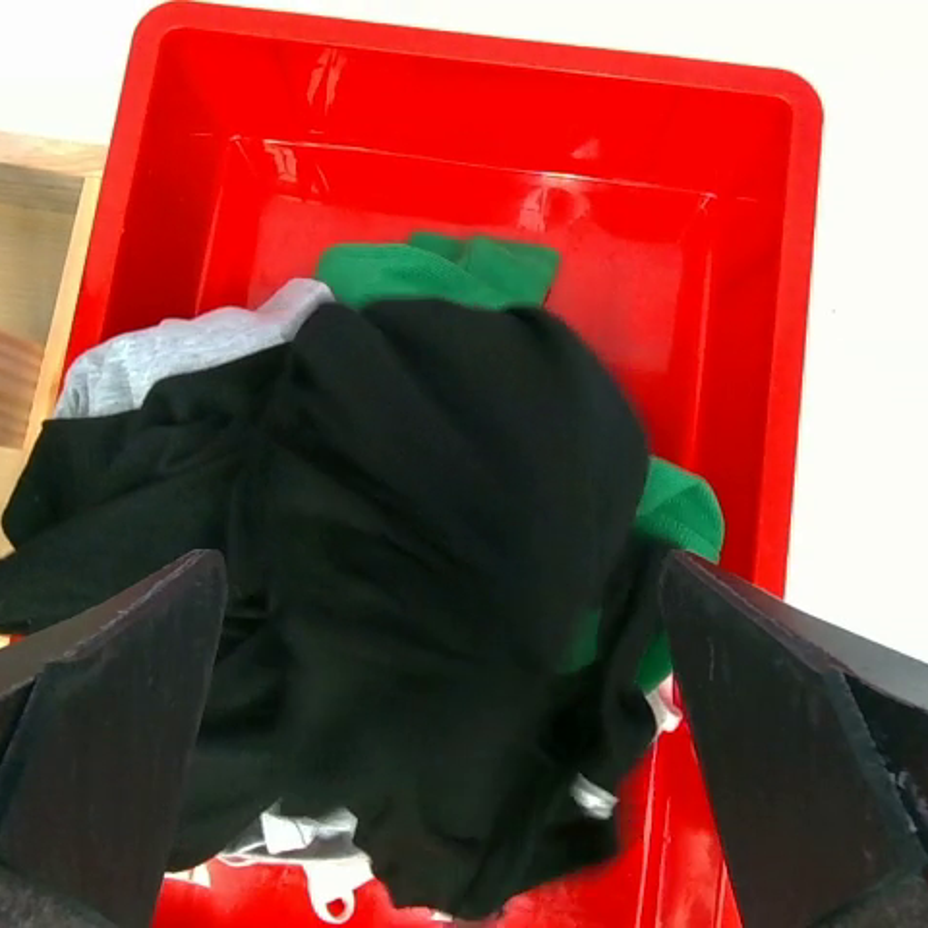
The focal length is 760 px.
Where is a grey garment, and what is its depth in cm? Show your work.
Pixel: (115, 376)
Edge pixels: (59, 402), (322, 284)
Span in the image = √((322 − 59)² + (402 − 284)²) = 288 px
Actual span ≈ 11.0 cm
Depth = focal length × actual span ÷ span in the image = 760 × 11.0 ÷ 288 = 29.0 cm
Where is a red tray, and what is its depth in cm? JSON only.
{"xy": [281, 136], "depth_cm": 37.9}
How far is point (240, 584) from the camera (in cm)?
23.0
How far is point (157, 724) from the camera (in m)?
0.114
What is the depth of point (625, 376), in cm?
37.3
